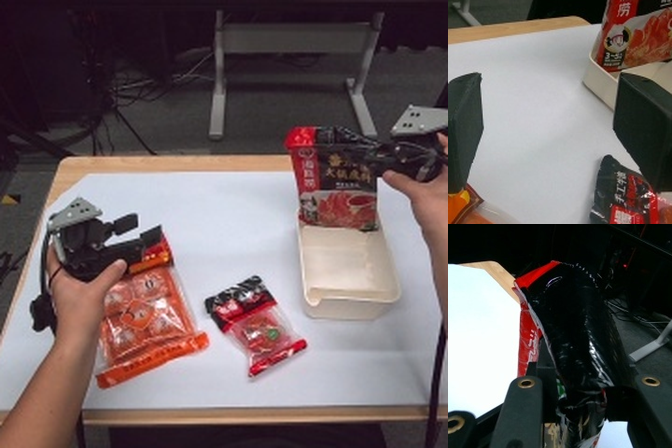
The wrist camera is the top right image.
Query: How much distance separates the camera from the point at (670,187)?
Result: 8.8 centimeters
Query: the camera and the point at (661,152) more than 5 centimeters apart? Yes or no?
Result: yes
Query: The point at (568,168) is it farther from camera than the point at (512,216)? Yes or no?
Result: yes
